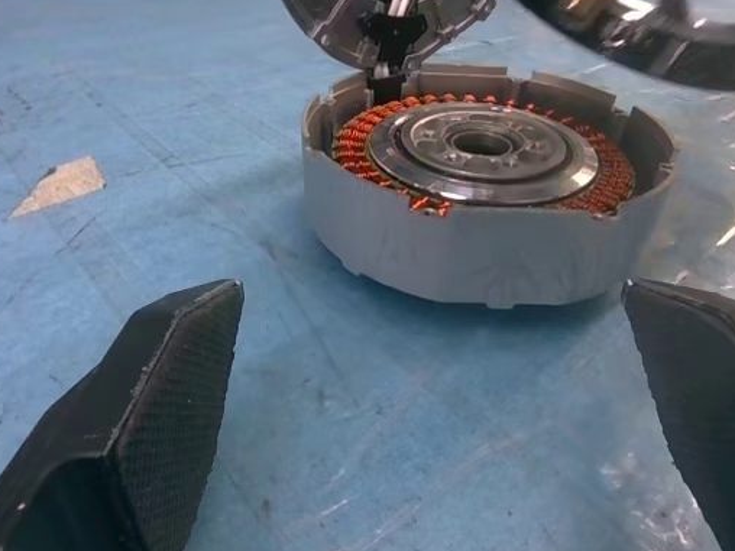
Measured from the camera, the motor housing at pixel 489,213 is 0.11 m away.
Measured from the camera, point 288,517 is 0.10 m away.
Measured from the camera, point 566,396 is 0.12 m away.
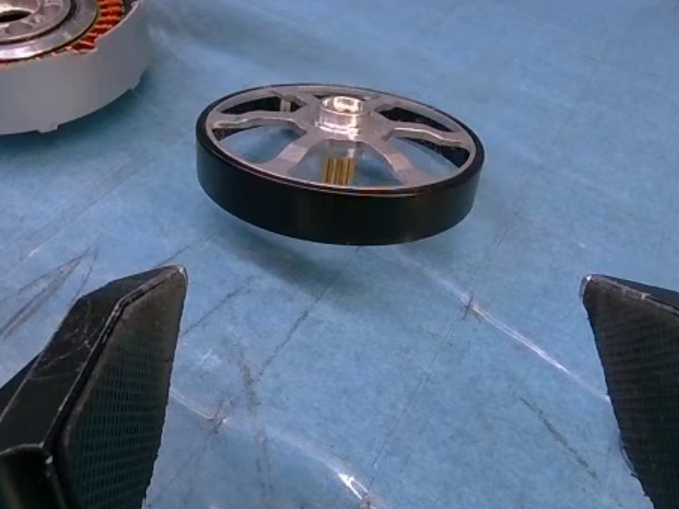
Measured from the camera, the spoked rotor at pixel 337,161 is 0.17 m away.
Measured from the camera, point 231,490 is 0.13 m away.
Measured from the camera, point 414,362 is 0.16 m away.
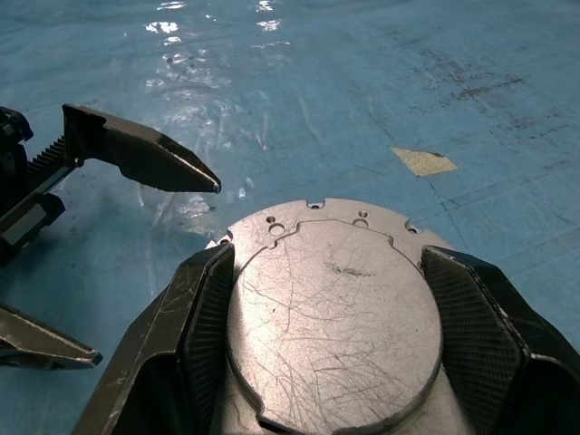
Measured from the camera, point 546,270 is 0.15 m away.
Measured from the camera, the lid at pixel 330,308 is 0.09 m away.
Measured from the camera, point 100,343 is 0.14 m away.
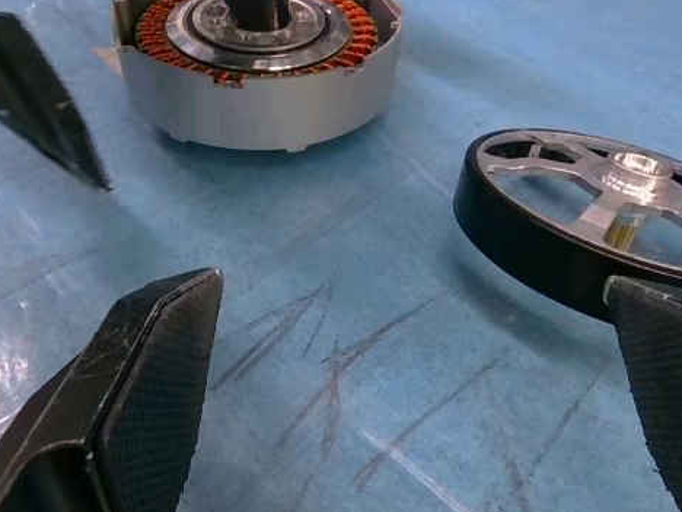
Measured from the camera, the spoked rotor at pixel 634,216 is 0.14 m away.
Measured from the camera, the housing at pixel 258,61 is 0.17 m away.
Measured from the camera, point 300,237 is 0.16 m away.
